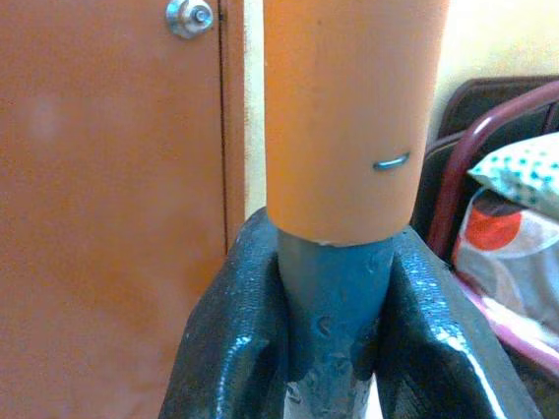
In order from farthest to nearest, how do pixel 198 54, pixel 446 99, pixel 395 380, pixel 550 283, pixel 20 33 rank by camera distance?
pixel 446 99
pixel 550 283
pixel 198 54
pixel 20 33
pixel 395 380

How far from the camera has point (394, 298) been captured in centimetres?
6.7

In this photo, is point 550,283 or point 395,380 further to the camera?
point 550,283

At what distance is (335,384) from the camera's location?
7.5 cm

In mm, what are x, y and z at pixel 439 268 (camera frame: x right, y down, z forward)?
(28, 10, 69)

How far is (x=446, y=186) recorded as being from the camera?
895 millimetres

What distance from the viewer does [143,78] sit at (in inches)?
22.79

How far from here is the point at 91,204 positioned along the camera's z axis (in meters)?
0.620

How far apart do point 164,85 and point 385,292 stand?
0.598 meters

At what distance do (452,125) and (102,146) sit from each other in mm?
766

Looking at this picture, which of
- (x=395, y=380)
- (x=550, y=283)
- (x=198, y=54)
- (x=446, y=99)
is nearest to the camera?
(x=395, y=380)

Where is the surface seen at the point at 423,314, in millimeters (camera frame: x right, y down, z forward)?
(22, 16, 61)

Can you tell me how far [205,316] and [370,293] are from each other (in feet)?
0.087

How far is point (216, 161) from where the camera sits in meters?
0.708

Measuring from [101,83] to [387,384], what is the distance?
58.8cm

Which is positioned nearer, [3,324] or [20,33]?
[20,33]

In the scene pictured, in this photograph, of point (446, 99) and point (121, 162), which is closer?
point (121, 162)

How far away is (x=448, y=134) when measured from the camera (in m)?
0.953

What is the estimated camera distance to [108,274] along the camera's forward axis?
68.7cm

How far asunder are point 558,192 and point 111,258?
82.0cm

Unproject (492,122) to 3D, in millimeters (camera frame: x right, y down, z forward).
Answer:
(472, -193, 870)

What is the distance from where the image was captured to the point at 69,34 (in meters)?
0.513

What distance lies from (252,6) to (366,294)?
0.647m
